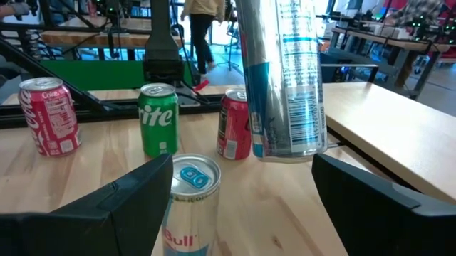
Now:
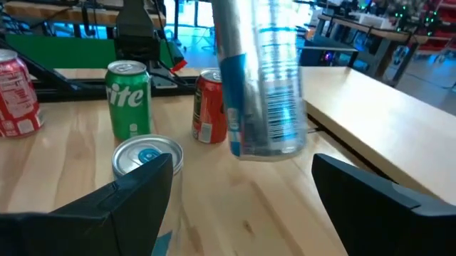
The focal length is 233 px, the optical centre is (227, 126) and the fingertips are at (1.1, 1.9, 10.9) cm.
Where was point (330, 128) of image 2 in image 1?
[352, 141]
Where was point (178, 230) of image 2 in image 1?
[213, 245]
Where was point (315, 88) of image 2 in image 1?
[335, 103]
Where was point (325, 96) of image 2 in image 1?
[346, 111]
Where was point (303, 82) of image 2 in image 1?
[324, 98]
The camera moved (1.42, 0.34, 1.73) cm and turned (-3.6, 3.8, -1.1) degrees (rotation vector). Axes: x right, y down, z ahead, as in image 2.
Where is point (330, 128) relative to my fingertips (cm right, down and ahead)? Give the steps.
In image 1: (352, 141)
Lens distortion: small
With the camera's turn undone = (352, 141) rotated by (3.6, -3.8, 1.1) degrees = (332, 128)
Parallax in x = 332 − 330 = 2 px, too small to triangulate
Depth by eye ≈ 24.8 cm
Right of the camera = (x − centre x) × depth ÷ focal length = (330 − 227) × 24.8 ÷ 233 = 11.0 cm
Down from the camera = (y − centre y) × depth ÷ focal length = (128 − 126) × 24.8 ÷ 233 = 0.2 cm
From the fingertips = (right, down, depth) − fingertips = (11.0, 0.2, 24.8) − (1.1, 1.9, 10.9) = (9.9, -1.7, 13.9) cm
Between the fingers? no
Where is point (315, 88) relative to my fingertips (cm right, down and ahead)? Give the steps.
In image 1: (335, 103)
Lens distortion: small
With the camera's turn undone = (335, 103) rotated by (3.6, -3.8, 1.1) degrees = (318, 91)
Parallax in x = 318 − 315 = 3 px, too small to triangulate
Depth by eye ≈ 31.5 cm
Right of the camera = (x − centre x) × depth ÷ focal length = (315 − 227) × 31.5 ÷ 233 = 11.9 cm
Down from the camera = (y − centre y) × depth ÷ focal length = (88 − 126) × 31.5 ÷ 233 = -5.1 cm
From the fingertips = (right, down, depth) − fingertips = (11.9, -5.1, 31.5) − (1.1, 1.9, 10.9) = (10.8, -7.0, 20.6) cm
Between the fingers? no
